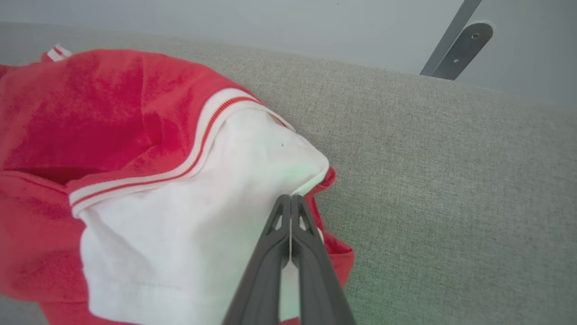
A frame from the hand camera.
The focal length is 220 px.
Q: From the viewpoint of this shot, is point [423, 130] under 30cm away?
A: yes
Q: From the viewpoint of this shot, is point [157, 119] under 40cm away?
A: yes
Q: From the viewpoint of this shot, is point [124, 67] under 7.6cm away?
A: no
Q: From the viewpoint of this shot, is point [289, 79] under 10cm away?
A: no
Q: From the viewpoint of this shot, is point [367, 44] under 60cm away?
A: yes
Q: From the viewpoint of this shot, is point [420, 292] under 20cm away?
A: yes
